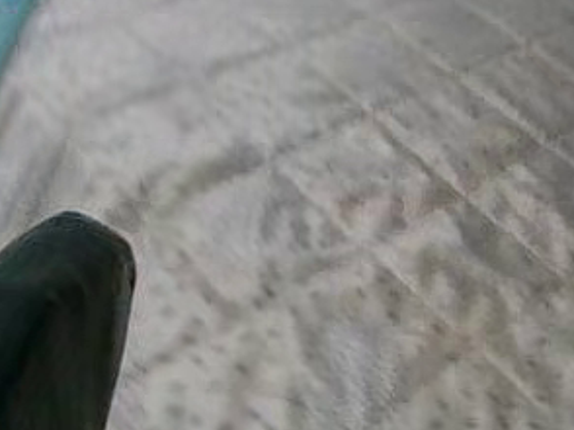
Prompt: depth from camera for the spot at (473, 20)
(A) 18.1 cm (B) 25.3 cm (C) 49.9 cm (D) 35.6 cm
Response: C

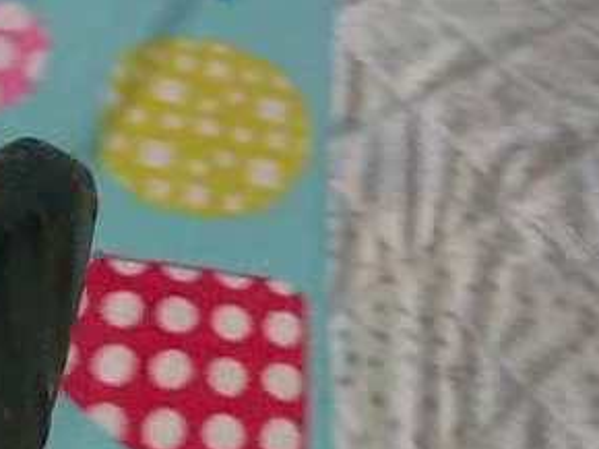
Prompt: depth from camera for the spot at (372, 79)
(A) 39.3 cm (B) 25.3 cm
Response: A

